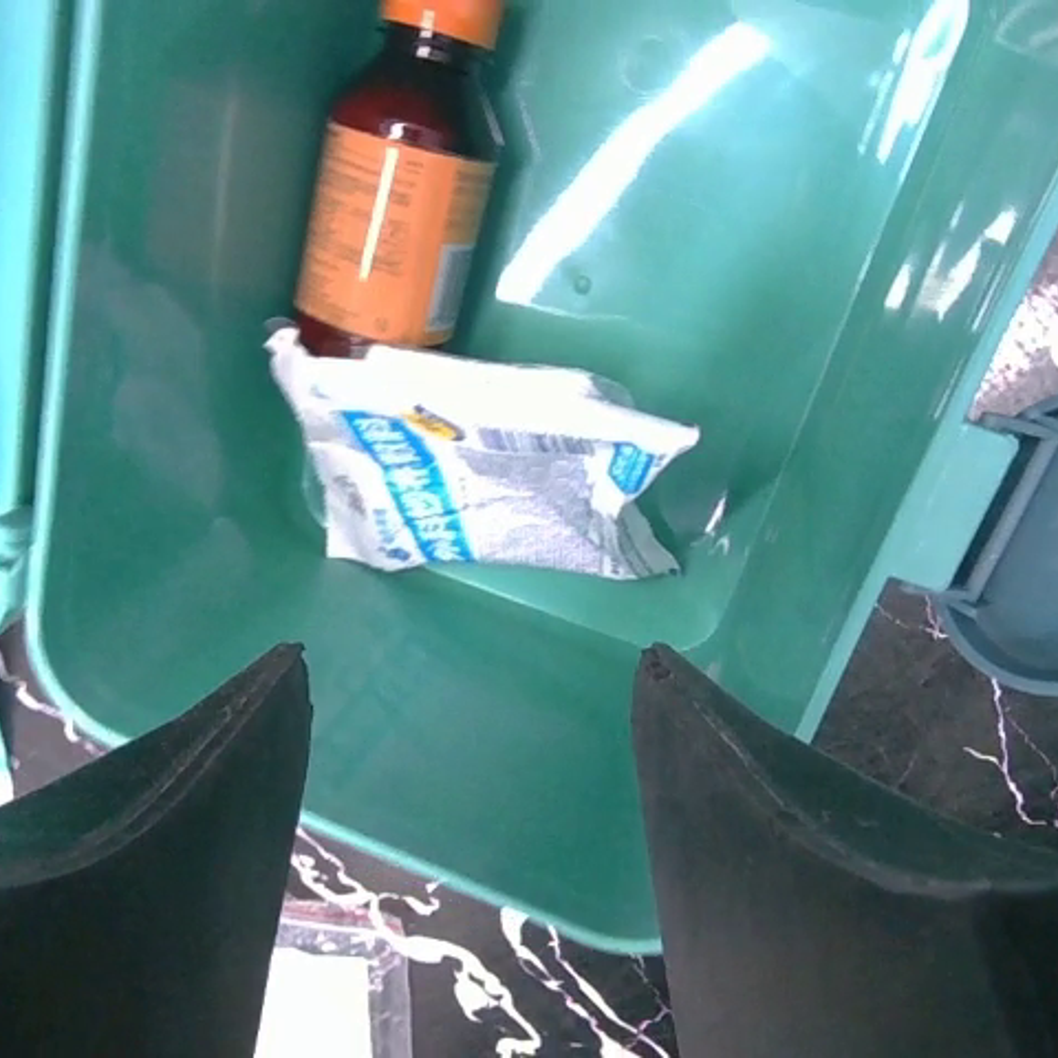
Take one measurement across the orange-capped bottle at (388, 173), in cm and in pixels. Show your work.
True size ≈ 4.2 cm
Endpoints: (322, 161), (487, 191)
Size in the image = √((487 − 322)² + (191 − 161)²) = 168 px
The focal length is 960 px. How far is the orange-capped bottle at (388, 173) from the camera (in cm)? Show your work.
Depth = focal length × true size / size in the image = 960 × 4.2 / 168 = 24.0 cm
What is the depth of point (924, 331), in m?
0.174
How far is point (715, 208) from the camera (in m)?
0.256
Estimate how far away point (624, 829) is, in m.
0.220
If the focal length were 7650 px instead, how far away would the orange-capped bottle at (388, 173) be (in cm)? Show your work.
Depth = focal length × true size / size in the image = 7650 × 4.2 / 168 = 191.2 cm
